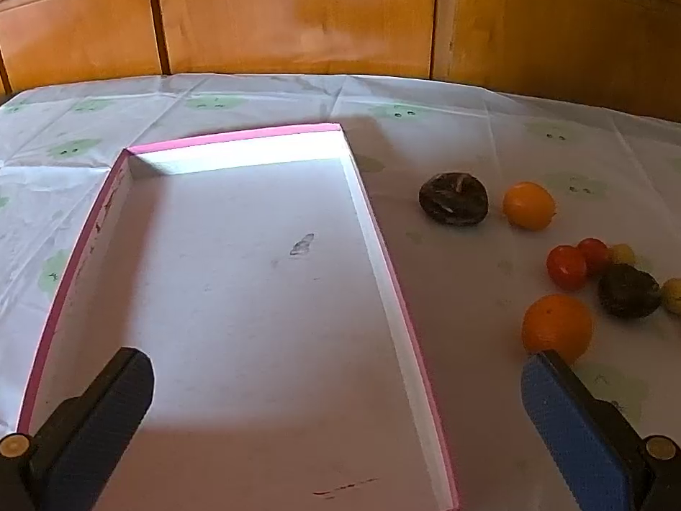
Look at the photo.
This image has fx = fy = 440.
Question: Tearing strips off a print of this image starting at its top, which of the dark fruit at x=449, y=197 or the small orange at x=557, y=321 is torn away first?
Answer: The dark fruit

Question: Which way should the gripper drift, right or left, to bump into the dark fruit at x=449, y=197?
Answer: Right

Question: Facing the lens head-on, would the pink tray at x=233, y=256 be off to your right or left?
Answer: Right

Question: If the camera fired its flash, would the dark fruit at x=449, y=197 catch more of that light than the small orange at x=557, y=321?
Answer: No

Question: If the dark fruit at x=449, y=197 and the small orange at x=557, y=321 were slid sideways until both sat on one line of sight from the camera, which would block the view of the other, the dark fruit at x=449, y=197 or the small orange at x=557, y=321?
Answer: The small orange

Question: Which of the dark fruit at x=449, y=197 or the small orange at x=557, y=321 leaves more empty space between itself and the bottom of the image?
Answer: The dark fruit

